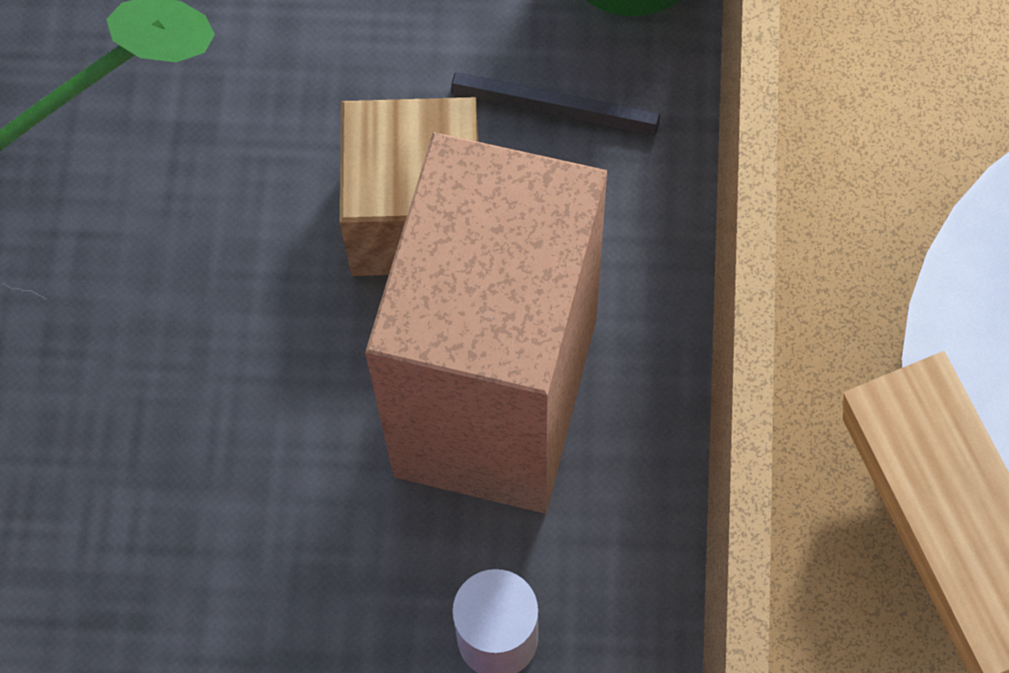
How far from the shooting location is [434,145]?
483 millimetres

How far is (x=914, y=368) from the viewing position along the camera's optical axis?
1.683 ft

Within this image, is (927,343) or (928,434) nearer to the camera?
(928,434)

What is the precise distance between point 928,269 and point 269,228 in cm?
19.9

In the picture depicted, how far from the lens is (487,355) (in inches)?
18.16

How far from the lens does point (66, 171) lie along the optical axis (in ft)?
1.95

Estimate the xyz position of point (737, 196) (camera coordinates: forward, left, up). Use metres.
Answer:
(0.505, -0.062, 0.037)

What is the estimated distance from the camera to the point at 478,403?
18.73 inches

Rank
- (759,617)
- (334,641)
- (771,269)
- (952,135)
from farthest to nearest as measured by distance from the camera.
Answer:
(952,135), (334,641), (771,269), (759,617)

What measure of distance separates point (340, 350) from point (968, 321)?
0.18 metres

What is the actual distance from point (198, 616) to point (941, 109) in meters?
0.28

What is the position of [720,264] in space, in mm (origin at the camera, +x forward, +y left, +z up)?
(553, -63, 21)

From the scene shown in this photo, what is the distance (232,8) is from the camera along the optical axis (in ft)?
2.02

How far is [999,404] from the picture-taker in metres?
0.55

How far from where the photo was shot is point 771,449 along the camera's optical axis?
47.6cm

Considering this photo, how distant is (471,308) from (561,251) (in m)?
0.03

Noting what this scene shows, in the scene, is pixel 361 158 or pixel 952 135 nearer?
pixel 361 158
